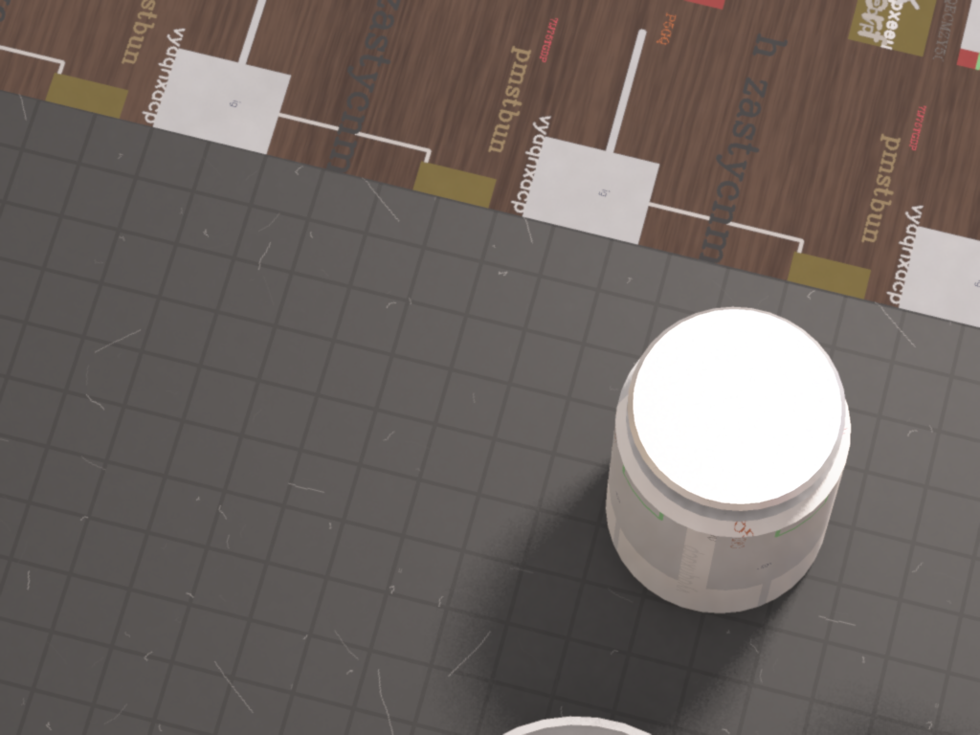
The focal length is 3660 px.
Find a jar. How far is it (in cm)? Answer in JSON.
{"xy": [726, 459], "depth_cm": 125.6}
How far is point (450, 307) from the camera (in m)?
1.395
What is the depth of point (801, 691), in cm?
134.0
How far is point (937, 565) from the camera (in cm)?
135.9
